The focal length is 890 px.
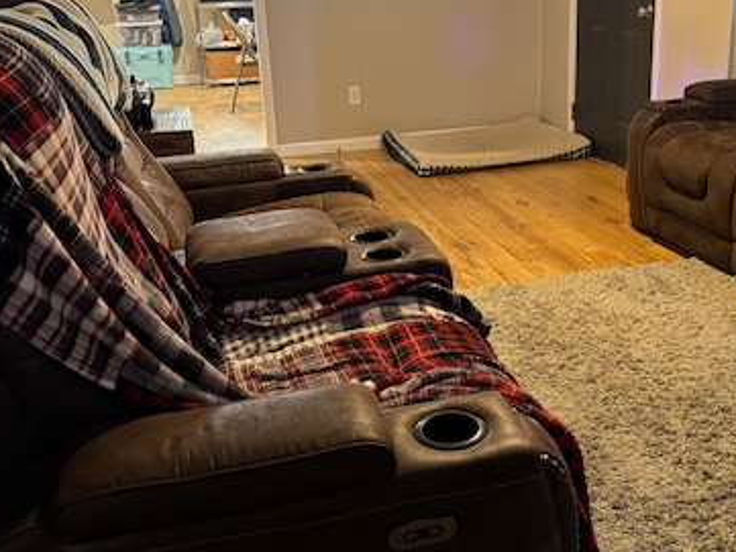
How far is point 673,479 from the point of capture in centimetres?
202

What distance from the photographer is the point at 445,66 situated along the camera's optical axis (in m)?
5.43

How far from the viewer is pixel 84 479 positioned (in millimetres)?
1093

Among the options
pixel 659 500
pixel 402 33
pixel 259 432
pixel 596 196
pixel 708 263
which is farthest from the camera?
pixel 402 33

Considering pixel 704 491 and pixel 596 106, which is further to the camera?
pixel 596 106

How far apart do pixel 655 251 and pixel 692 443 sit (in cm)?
150

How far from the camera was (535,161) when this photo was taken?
4.97 meters

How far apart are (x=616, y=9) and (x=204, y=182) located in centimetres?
290

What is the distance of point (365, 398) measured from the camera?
1208 millimetres

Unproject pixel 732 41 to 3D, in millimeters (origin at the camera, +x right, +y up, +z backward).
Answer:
(1592, 1021, -3706)

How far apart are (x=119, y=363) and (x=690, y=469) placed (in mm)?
1409

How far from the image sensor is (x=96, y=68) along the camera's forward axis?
2.28m

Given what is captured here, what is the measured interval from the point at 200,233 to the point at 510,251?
1.82 m

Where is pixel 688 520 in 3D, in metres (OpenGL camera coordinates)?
(0.68, -0.52, -1.88)

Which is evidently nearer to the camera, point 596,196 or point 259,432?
point 259,432

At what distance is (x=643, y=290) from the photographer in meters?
3.07

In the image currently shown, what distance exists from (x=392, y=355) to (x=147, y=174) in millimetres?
1076

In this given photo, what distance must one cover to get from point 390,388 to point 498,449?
0.34 metres

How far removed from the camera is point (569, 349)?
2677mm

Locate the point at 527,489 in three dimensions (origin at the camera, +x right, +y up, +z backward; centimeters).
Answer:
(21, -28, -117)

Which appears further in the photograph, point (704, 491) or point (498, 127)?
point (498, 127)

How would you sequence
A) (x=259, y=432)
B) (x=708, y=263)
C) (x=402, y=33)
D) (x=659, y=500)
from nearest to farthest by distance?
1. (x=259, y=432)
2. (x=659, y=500)
3. (x=708, y=263)
4. (x=402, y=33)

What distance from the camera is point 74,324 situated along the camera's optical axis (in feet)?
3.76
